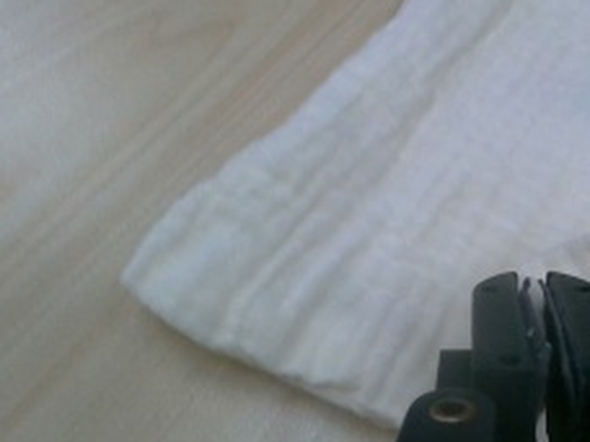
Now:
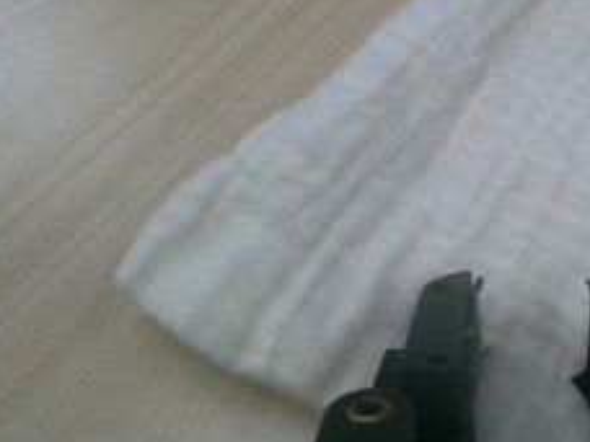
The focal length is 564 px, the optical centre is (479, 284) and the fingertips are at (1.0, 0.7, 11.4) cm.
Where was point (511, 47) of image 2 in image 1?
[456, 77]
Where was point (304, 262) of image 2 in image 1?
[268, 259]
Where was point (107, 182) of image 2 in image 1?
[118, 206]
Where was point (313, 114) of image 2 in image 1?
[280, 142]
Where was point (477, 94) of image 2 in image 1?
[425, 118]
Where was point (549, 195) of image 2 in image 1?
[485, 201]
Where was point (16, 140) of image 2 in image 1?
[42, 175]
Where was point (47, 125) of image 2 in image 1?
[66, 160]
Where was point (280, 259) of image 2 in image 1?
[249, 258]
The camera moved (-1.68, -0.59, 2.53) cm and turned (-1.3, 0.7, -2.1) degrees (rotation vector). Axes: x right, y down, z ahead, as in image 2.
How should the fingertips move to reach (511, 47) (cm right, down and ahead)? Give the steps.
Match in image 1: (456, 77)
Lens distortion: small
Corrected for the turn = (456, 77) rotated by (1.3, -0.7, 2.1) degrees = (457, 61)
Parallax in x = 457 - 511 = -54 px
Pixels from centre = 457 - 479 = -22 px
Depth = (focal length × move right - pixels from centre × move ahead) / parallax = (564 × (-1.68) - (-22) × 2.53) / (-54) = (-947.52 - (-55.66)) / (-54) = -891.86 / (-54) = 16.5 cm
Right of the camera = (x - centre x) × depth / focal length = (511 - 479) × 16.5 / 564 = 0.9 cm
Down from the camera = (y - centre y) × depth / focal length = (47 - 284) × 16.5 / 564 = -6.9 cm
Offset = (right, down, depth) - fingertips = (0.9, -6.9, 16.5) - (1.0, 0.7, 11.4) = (-0.1, -7.6, 5.1) cm
Between the fingers? no
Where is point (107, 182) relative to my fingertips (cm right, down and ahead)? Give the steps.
Match in image 1: (118, 206)
Lens distortion: small
Corrected for the turn = (118, 206) rotated by (1.3, -0.7, 2.1) degrees = (110, 179)
Parallax in x = 110 - 107 = 3 px, too small to triangulate
Depth ≈ 12.2 cm
Right of the camera = (x - centre x) × depth / focal length = (107 - 479) × 12.2 / 564 = -8.0 cm
Down from the camera = (y - centre y) × depth / focal length = (182 - 284) × 12.2 / 564 = -2.2 cm
Offset = (right, down, depth) - fingertips = (-8.0, -2.2, 12.2) - (1.0, 0.7, 11.4) = (-9.0, -2.9, 0.8) cm
Between the fingers? no
